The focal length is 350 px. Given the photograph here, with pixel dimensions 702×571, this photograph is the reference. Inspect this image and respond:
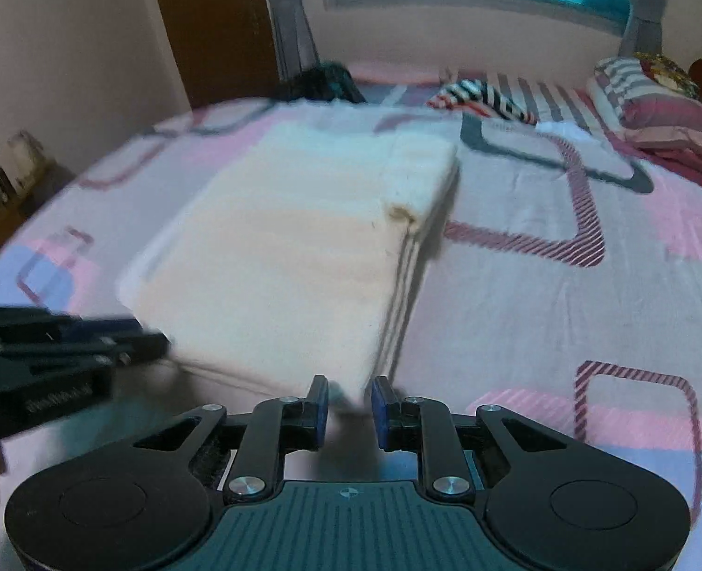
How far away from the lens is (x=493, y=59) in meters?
1.396

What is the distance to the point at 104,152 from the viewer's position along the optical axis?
170.5 centimetres

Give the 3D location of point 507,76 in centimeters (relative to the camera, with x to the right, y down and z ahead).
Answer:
(79.1, -107.4, 140.6)

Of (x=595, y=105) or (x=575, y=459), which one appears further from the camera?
(x=595, y=105)

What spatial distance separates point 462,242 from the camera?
235 mm

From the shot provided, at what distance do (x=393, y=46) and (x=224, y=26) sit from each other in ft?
3.439

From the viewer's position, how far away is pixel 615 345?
16.6 cm

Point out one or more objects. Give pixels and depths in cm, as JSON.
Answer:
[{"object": "cloth", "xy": [294, 258], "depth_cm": 19.6}]

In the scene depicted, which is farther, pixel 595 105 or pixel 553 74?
pixel 553 74

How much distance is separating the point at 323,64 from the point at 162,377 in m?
0.901

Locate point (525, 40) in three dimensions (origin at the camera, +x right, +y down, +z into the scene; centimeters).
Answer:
(86.9, -124.2, 125.6)

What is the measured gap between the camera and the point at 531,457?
0.061 metres

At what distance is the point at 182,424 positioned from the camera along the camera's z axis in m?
0.076

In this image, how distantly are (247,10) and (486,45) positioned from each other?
1.338m

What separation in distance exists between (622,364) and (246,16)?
7.404ft

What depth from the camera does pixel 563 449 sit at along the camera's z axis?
6.2 cm

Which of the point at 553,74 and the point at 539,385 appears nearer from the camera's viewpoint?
the point at 539,385

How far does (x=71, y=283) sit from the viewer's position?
256mm
